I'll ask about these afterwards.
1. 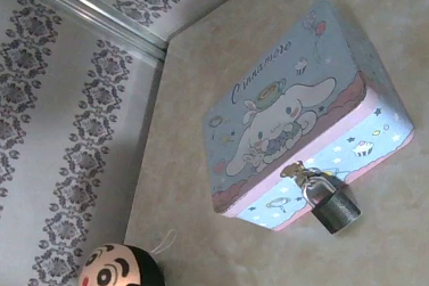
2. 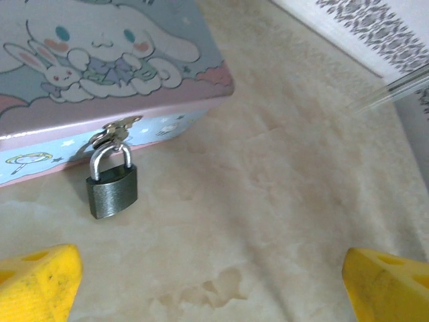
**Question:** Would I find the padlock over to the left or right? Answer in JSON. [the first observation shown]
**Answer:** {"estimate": "right"}

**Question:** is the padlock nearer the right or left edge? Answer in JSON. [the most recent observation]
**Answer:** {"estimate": "left"}

